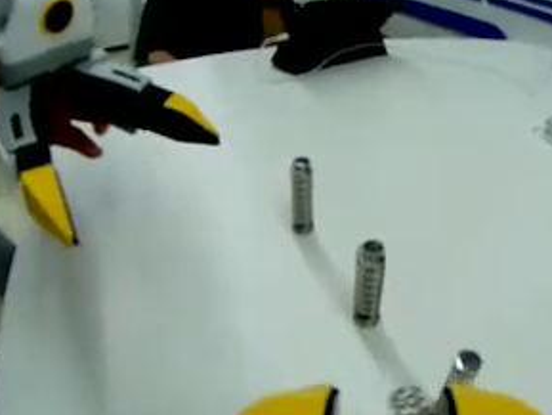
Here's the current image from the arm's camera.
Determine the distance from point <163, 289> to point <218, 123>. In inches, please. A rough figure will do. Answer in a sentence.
Point <163, 289> and point <218, 123> sit about 10 in from each other.
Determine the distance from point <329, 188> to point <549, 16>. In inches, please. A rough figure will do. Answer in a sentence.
Point <329, 188> and point <549, 16> sit about 96 in from each other.
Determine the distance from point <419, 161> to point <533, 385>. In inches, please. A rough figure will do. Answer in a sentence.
Point <419, 161> and point <533, 385> sit about 10 in from each other.
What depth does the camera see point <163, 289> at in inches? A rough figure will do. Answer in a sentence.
From where the picture was taken, point <163, 289> is about 10 in away.
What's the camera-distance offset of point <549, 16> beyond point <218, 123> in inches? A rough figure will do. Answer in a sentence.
Point <549, 16> is more remote from the camera than point <218, 123> by 53 in.
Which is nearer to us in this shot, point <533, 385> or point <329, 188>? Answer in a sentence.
For point <533, 385> versus point <329, 188>, closer to the camera is point <533, 385>.
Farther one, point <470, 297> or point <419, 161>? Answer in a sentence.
In terms of distance to the camera, between point <470, 297> and point <419, 161> the larger belongs to point <419, 161>.
